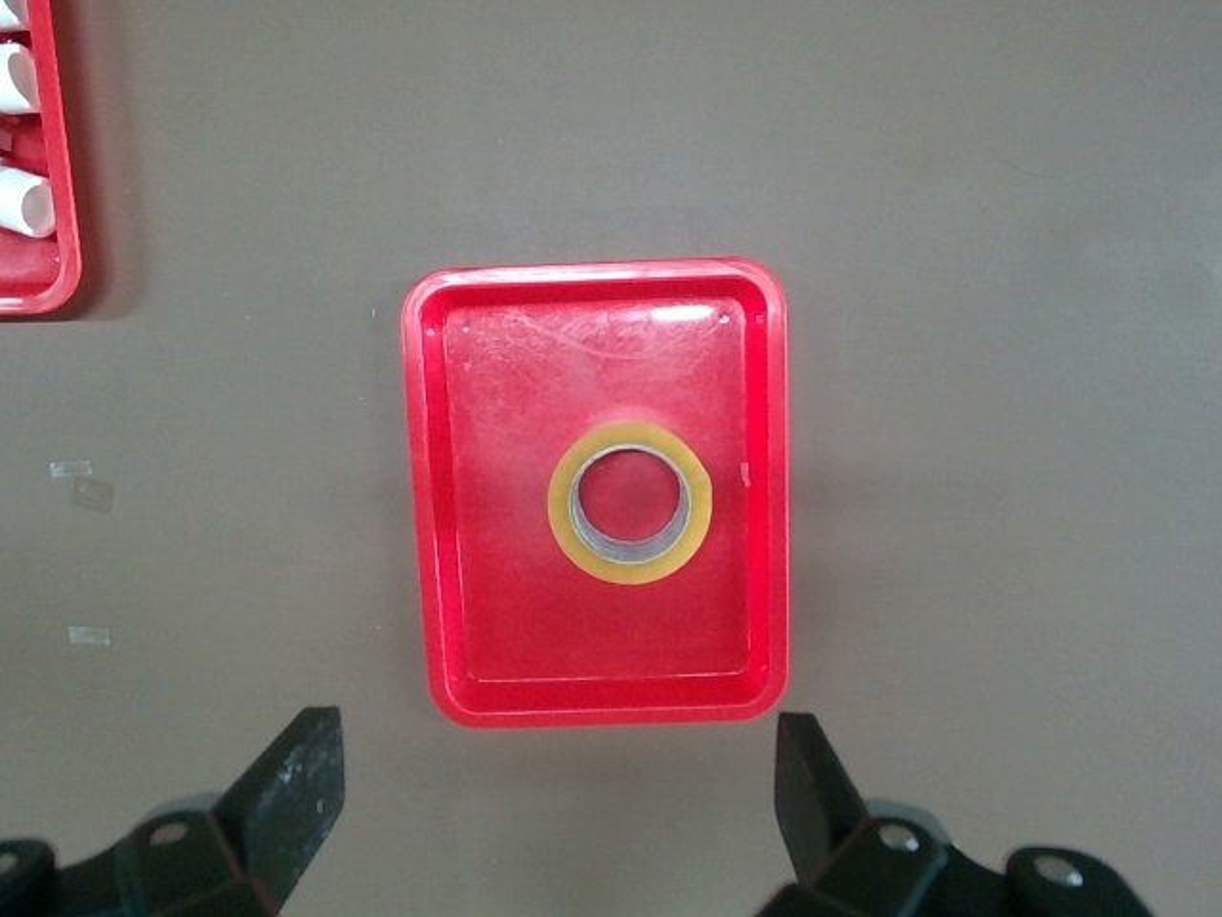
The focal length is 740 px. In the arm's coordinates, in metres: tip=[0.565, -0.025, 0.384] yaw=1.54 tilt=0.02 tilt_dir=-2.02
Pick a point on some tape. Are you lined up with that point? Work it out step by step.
Tape: pixel (632, 503)
Going straight down, the gripper lands at: (607, 485)
Gap right in the picture ≈ 0.018 m
Gap up in the picture ≈ -0.013 m
Picture right, in the arm's axes = (cos(yaw), sin(yaw)) = (cos(1.54), sin(1.54)) = (0.031, 1.000)
Picture up, in the arm's axes = (-sin(yaw), cos(yaw)) = (-1.000, 0.031)
Move = gap right · picture right + gap up · picture up = 0.018 · (0.031, 1.000) + (-0.013) · (-1.000, 0.031) = (0.014, 0.018) m
Goal = tip + move = (0.565, -0.025) + (0.014, 0.018) = (0.579, -0.007) m
Length of the move = √(0.014² + 0.018²) = 0.023 m
Lined up (within 0.02 m)? 0.023 ≥ 0.02, so no
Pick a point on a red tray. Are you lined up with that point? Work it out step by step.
Red tray: pixel (592, 316)
Going straight down, the gripper lands at: (607, 485)
Gap right in the picture ≈ -0.009 m
Gap up in the picture ≈ 0.124 m
Picture right, in the arm's axes = (cos(yaw), sin(yaw)) = (cos(1.54), sin(1.54)) = (0.031, 1.000)
Picture up, in the arm's axes = (-sin(yaw), cos(yaw)) = (-1.000, 0.031)
Move = gap right · picture right + gap up · picture up = -0.009 · (0.031, 1.000) + 0.124 · (-1.000, 0.031) = (-0.124, -0.005) m
Goal = tip + move = (0.565, -0.025) + (-0.124, -0.005) = (0.441, -0.030) m
Length of the move = √((-0.124)² + (-0.005)²) = 0.124 m
Lined up (within 0.02 m)? 0.124 ≥ 0.02, so no
